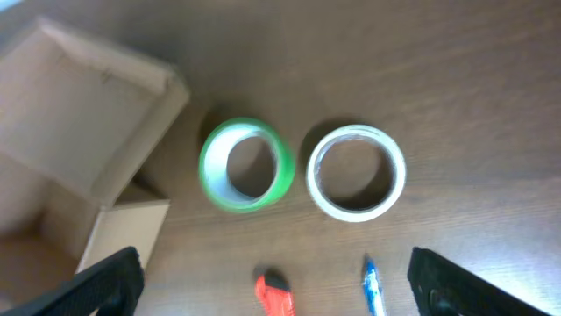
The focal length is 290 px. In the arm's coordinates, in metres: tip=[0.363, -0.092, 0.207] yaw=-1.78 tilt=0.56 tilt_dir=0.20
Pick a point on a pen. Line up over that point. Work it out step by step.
Pen: at (372, 288)
Going straight down, the gripper lands at: (325, 207)
Offset right in the image: about 0.045 m
Offset up in the image: about -0.081 m
Image right, in the arm's axes = (cos(yaw), sin(yaw)) = (cos(-1.78), sin(-1.78)) = (-0.208, -0.978)
Image up, in the arm's axes = (-sin(yaw), cos(yaw)) = (0.978, -0.208)
Move = offset right * image right + offset up * image up = 0.045 * (-0.208, -0.978) + (-0.081) * (0.978, -0.208) = (-0.089, -0.027) m
New position = tip + move = (0.363, -0.092) + (-0.089, -0.027) = (0.274, -0.119) m
Distance to move = sqrt((-0.089)^2 + (-0.027)^2) = 0.093 m
Already lined up (within 0.02 m)? 0.093 >= 0.02, so no
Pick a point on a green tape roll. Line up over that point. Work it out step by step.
Green tape roll: at (240, 128)
Going straight down, the gripper lands at: (325, 207)
Offset right in the image: about -0.085 m
Offset up in the image: about 0.080 m
Image right, in the arm's axes = (cos(yaw), sin(yaw)) = (cos(-1.78), sin(-1.78)) = (-0.208, -0.978)
Image up, in the arm's axes = (-sin(yaw), cos(yaw)) = (0.978, -0.208)
Move = offset right * image right + offset up * image up = -0.085 * (-0.208, -0.978) + 0.080 * (0.978, -0.208) = (0.096, 0.066) m
New position = tip + move = (0.363, -0.092) + (0.096, 0.066) = (0.459, -0.026) m
Distance to move = sqrt(0.096^2 + 0.066^2) = 0.116 m
Already lined up (within 0.02 m)? 0.116 >= 0.02, so no
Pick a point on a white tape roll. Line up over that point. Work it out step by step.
White tape roll: at (365, 132)
Going straight down, the gripper lands at: (325, 207)
Offset right in the image: about 0.039 m
Offset up in the image: about 0.074 m
Image right, in the arm's axes = (cos(yaw), sin(yaw)) = (cos(-1.78), sin(-1.78)) = (-0.208, -0.978)
Image up, in the arm's axes = (-sin(yaw), cos(yaw)) = (0.978, -0.208)
Move = offset right * image right + offset up * image up = 0.039 * (-0.208, -0.978) + 0.074 * (0.978, -0.208) = (0.064, -0.054) m
New position = tip + move = (0.363, -0.092) + (0.064, -0.054) = (0.427, -0.146) m
Distance to move = sqrt(0.064^2 + (-0.054)^2) = 0.084 m
Already lined up (within 0.02 m)? 0.084 >= 0.02, so no
